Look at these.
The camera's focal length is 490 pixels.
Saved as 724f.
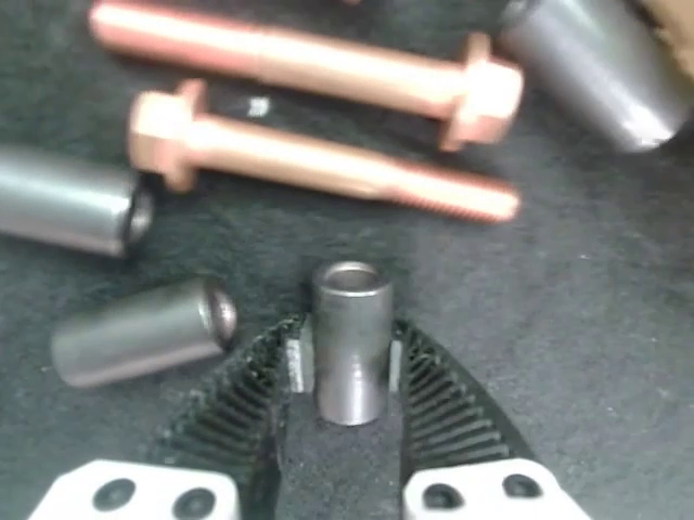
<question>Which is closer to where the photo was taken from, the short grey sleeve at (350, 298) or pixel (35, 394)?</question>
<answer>short grey sleeve at (350, 298)</answer>
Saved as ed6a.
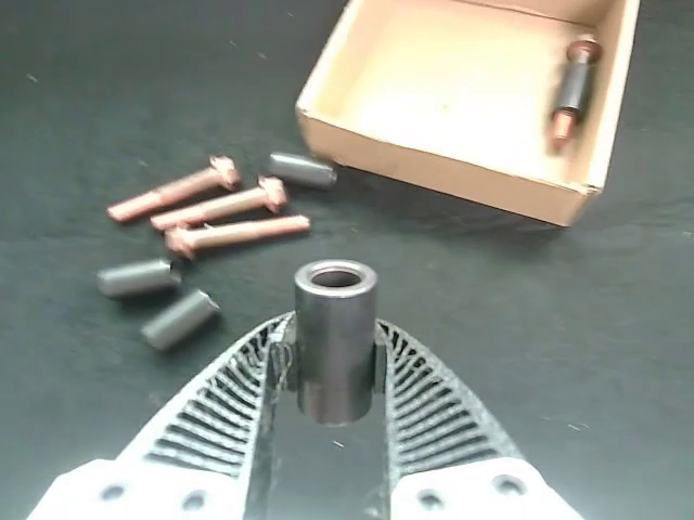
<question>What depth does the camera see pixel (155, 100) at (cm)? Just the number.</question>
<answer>34.0</answer>
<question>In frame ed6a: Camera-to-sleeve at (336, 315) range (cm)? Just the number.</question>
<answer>11.1</answer>
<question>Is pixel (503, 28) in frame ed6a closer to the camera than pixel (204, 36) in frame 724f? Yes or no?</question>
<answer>no</answer>
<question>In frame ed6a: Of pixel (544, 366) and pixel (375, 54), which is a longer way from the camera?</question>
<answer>pixel (375, 54)</answer>
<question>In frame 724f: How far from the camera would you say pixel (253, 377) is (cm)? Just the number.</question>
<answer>10.5</answer>
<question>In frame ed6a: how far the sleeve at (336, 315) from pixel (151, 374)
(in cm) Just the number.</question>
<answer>19.0</answer>
